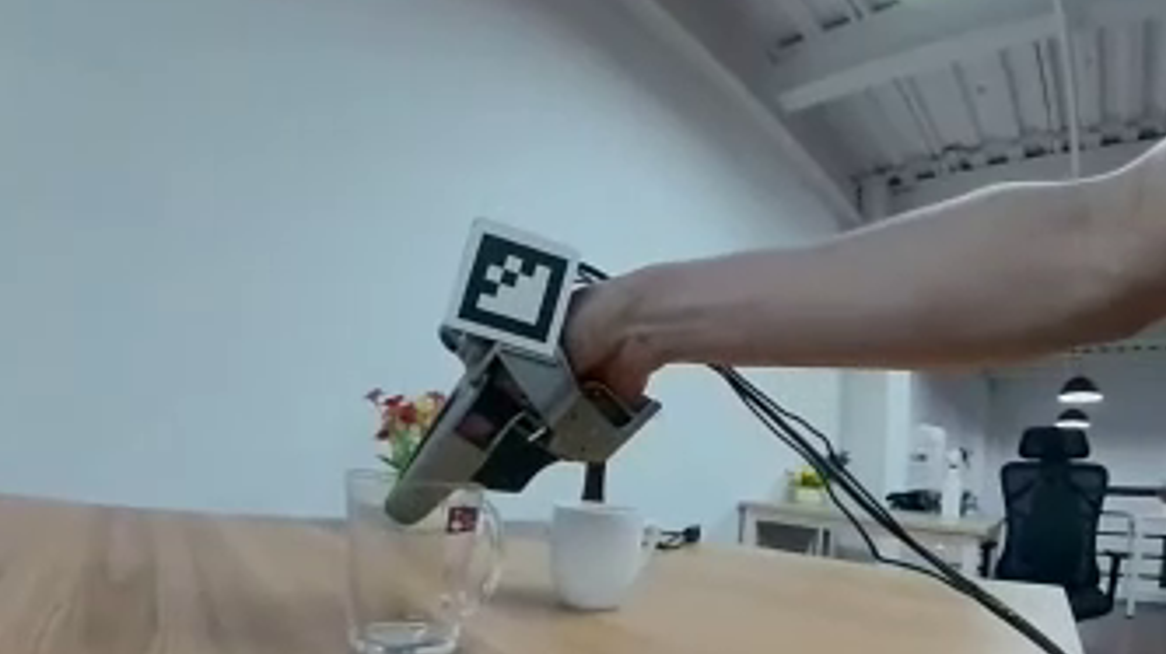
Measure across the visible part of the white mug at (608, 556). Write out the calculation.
Actual size ≈ 7.1 cm
Endpoints: (551, 556), (642, 556)
Size in the image = 642 - 551 = 91 px
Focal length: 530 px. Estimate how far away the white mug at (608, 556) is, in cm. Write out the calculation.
Distance = focal length * actual size / size in the image = 530 * 7.1 / 91 = 41.4 cm
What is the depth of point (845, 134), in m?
2.896
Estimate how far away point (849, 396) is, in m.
2.993
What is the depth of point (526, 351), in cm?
28.8
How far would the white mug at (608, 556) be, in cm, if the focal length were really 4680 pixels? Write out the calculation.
Distance = focal length * actual size / size in the image = 4680 * 7.1 / 91 = 365.1 cm
